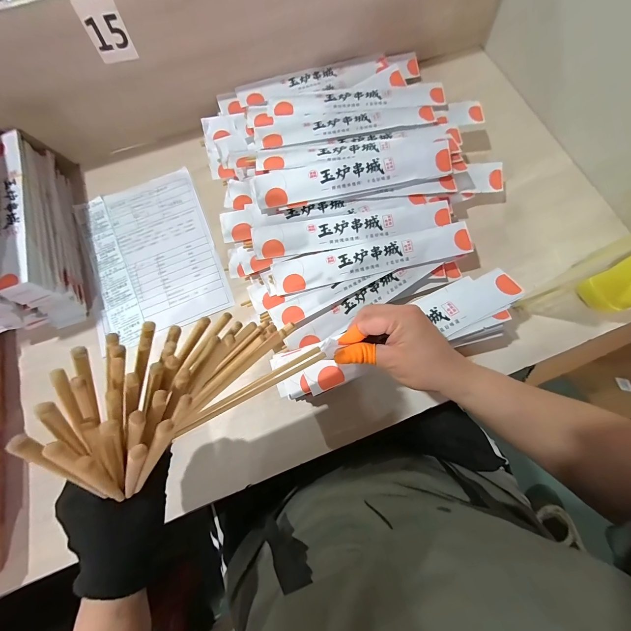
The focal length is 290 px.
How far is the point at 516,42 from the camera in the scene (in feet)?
1.681

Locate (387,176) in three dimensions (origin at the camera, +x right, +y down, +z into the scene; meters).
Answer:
(0.102, -0.196, 0.407)

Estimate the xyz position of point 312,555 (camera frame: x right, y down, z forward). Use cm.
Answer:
(-0.3, 22.9, 27.7)

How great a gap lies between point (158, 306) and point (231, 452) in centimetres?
24.3

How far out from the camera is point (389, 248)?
40.0cm

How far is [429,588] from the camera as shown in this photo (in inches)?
7.64

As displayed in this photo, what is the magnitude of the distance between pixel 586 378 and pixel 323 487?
91.7 centimetres

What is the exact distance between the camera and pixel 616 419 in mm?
250

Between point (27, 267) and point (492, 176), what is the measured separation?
678 mm

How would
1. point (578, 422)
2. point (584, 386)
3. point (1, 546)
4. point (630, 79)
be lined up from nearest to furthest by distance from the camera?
point (578, 422), point (1, 546), point (630, 79), point (584, 386)

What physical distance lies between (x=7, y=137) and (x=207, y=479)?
0.592m

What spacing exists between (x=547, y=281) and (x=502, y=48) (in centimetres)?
45.7

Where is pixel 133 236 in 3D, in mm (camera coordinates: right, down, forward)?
(-304, -133, 484)

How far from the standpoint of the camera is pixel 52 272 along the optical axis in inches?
16.33

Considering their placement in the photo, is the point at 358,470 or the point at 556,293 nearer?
the point at 358,470

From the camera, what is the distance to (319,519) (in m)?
0.316

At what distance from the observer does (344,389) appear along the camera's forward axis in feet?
1.267

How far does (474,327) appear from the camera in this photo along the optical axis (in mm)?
349

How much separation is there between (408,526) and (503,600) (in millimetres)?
90

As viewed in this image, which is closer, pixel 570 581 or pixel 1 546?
pixel 570 581

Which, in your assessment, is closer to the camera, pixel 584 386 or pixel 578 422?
pixel 578 422

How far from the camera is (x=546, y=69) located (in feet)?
1.597

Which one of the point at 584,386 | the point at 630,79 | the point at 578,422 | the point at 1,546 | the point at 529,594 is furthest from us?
the point at 584,386
